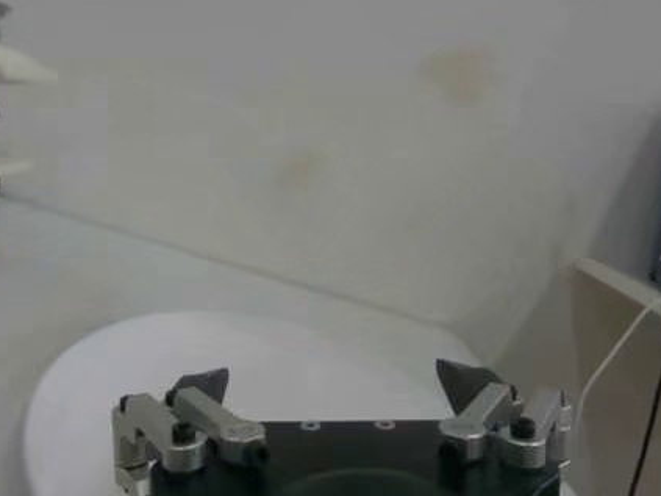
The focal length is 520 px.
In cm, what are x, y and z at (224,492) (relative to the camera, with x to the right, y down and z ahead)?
(-2.8, 6.3, 13.2)

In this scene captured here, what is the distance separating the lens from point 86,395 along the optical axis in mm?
312

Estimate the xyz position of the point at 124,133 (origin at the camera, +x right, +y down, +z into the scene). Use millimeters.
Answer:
(-253, -140, 624)

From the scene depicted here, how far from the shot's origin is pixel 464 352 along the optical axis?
664 millimetres

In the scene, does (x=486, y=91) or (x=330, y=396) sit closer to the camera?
(x=330, y=396)

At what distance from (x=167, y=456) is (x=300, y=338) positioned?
33.5 cm

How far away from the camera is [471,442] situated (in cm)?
14.8

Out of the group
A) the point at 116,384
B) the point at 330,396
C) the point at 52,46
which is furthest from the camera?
the point at 52,46

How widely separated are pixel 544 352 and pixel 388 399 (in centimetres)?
40.7

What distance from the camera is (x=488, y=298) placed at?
729 millimetres

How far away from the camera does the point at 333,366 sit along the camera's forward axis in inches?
18.18

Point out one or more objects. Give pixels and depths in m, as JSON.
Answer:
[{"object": "plate", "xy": [278, 365], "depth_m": 0.439}]

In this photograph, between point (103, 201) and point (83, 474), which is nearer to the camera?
point (83, 474)

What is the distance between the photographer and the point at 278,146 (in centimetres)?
64.7

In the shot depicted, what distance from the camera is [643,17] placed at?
657 millimetres

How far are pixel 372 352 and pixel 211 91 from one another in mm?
364

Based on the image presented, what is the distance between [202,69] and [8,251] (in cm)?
29.8

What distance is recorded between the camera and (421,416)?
437 millimetres
